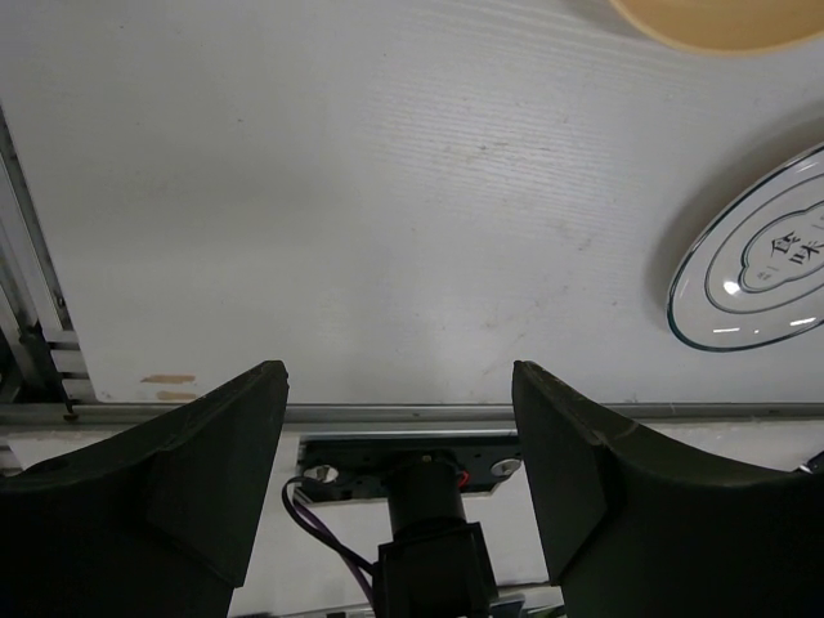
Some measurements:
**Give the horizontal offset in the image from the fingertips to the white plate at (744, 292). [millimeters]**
238 millimetres right

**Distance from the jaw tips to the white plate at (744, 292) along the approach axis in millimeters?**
151 millimetres

